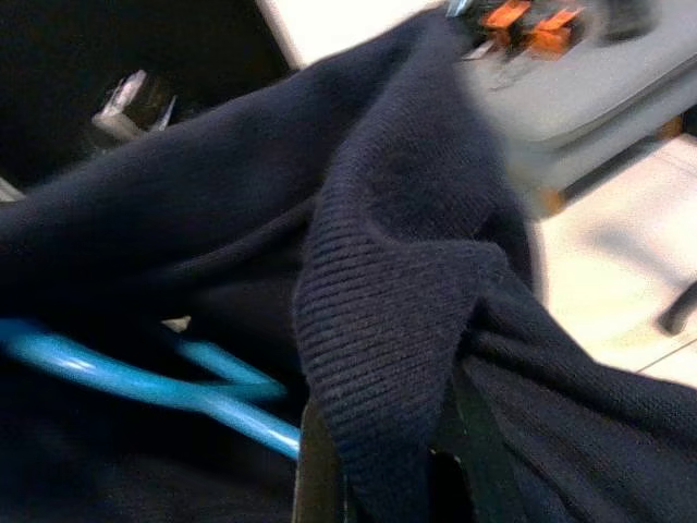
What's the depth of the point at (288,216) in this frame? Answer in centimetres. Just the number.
9.4
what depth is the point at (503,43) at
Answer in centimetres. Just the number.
97.6
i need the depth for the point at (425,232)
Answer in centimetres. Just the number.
8.4
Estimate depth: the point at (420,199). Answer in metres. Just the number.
0.083
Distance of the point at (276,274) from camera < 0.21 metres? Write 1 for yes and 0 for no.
1
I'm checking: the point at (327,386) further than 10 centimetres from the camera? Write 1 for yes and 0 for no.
0
